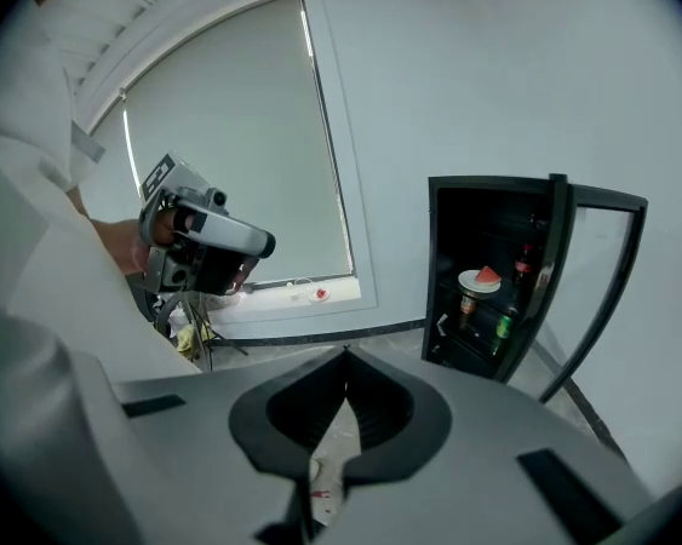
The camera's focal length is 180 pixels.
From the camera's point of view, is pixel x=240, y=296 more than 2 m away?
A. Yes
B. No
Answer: B.
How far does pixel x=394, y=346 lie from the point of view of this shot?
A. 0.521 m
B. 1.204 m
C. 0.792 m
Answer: B.
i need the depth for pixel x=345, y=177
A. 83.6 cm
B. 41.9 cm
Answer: A.
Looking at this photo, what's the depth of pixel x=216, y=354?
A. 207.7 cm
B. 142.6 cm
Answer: B.
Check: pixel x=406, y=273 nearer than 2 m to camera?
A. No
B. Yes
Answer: B.
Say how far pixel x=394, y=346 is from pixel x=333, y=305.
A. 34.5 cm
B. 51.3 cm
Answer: B.
